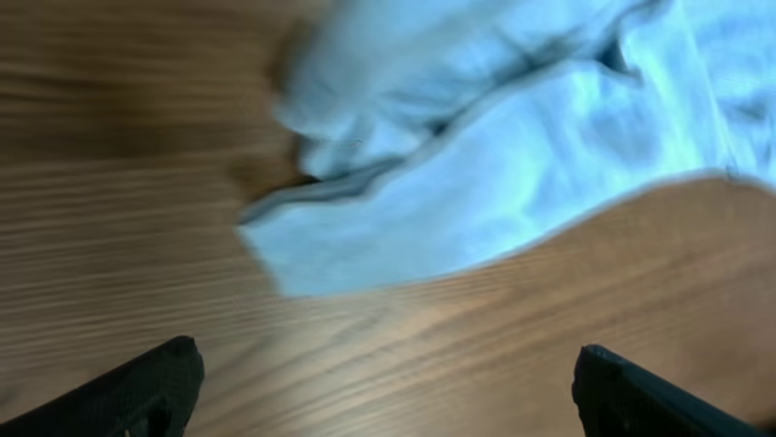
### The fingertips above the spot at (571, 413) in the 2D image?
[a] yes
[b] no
[a] yes

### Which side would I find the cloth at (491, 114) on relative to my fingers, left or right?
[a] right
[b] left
[a] right

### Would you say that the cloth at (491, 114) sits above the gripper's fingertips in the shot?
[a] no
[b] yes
[b] yes

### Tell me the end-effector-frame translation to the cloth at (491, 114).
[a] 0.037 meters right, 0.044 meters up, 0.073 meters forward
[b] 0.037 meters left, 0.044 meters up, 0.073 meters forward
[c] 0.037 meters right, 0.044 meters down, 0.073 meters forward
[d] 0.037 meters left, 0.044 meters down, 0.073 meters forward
[a] 0.037 meters right, 0.044 meters up, 0.073 meters forward

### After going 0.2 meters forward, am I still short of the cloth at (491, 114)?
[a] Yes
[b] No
[b] No

